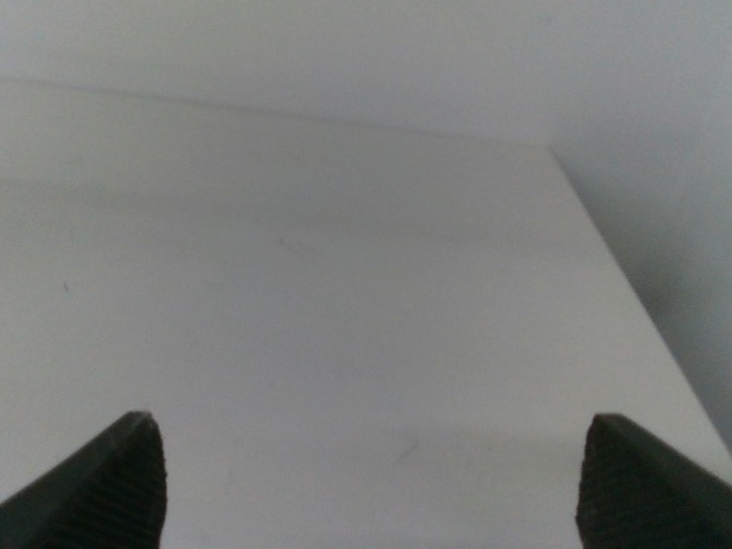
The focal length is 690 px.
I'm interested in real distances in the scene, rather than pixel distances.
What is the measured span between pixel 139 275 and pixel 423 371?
0.169 m

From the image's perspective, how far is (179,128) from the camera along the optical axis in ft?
1.857

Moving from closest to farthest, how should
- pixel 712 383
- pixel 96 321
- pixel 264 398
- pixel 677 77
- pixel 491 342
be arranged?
pixel 264 398 → pixel 96 321 → pixel 491 342 → pixel 712 383 → pixel 677 77

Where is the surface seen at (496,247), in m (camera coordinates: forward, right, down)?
(0.477, 0.089, -0.018)

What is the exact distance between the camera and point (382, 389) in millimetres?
339

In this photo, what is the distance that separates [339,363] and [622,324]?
7.18 inches

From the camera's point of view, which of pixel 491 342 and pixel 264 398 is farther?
pixel 491 342

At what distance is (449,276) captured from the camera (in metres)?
0.435

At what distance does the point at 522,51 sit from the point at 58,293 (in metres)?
0.428

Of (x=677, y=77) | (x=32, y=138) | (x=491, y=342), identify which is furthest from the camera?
(x=677, y=77)

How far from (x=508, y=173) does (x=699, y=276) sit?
0.187 metres

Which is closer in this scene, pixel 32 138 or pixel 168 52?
pixel 32 138

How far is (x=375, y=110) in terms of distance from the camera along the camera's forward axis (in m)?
0.620

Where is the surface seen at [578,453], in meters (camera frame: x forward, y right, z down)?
(0.322, 0.097, 0.082)

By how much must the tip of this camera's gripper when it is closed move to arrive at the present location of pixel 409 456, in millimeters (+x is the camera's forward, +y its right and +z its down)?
(185, 18, 47)

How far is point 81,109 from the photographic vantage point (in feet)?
1.878

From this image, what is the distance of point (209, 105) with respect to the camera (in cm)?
61.8

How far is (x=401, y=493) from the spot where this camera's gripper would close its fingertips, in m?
0.178

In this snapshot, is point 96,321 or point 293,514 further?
point 96,321

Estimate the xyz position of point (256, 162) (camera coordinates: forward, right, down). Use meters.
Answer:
(0.535, -0.085, -0.088)

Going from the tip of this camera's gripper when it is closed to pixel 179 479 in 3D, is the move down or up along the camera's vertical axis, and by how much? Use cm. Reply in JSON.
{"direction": "down", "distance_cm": 5.0}

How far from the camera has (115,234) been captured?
0.419m

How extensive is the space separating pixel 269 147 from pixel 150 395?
0.298 m

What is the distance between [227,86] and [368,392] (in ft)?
1.222

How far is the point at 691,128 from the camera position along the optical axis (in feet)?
2.099

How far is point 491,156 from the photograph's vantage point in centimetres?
61.5

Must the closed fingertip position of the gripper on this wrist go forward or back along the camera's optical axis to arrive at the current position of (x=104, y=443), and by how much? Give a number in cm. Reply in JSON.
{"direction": "back", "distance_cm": 1.9}
